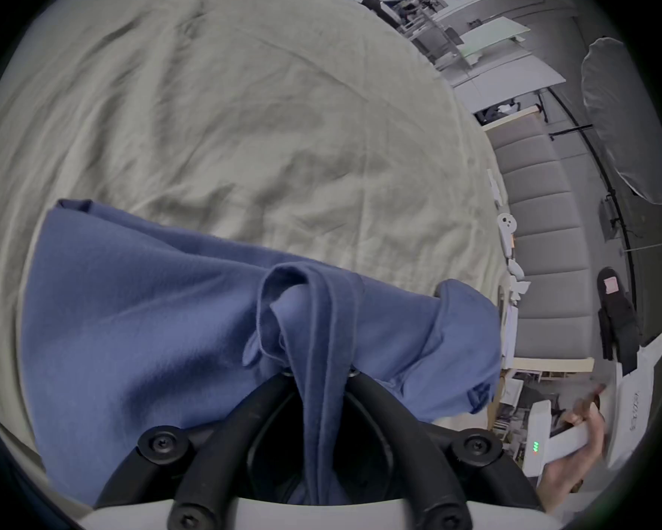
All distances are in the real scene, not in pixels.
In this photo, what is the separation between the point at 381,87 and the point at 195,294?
0.985 feet

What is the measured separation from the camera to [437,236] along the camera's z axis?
22.3 centimetres

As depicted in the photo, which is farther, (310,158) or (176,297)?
(310,158)

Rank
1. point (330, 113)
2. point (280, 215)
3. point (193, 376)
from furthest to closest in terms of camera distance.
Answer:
point (330, 113), point (280, 215), point (193, 376)

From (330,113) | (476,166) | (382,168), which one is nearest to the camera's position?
(330,113)

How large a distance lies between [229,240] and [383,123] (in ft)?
0.644

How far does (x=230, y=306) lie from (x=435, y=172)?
0.930 ft

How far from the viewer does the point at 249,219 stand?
109 millimetres

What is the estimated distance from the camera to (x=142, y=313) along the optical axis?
76mm

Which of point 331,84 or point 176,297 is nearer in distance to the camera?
point 176,297

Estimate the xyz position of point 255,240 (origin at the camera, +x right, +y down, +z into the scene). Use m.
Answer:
(-0.041, -0.013, 0.111)

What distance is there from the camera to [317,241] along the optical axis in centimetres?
13.1

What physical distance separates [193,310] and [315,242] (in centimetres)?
8.0

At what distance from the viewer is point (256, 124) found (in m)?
0.109

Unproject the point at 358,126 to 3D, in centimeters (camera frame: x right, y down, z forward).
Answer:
(2.5, -12.3, 16.3)

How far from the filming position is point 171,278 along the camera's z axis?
3.30 inches

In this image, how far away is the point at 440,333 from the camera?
16.8 cm

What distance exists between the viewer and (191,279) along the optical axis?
0.089 m

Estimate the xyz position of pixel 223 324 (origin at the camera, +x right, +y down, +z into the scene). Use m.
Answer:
(-0.053, 0.029, 0.094)

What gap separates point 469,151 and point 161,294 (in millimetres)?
631

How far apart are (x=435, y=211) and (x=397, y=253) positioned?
0.101 m

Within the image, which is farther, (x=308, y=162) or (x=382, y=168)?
(x=382, y=168)

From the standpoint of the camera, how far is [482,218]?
37.4 cm
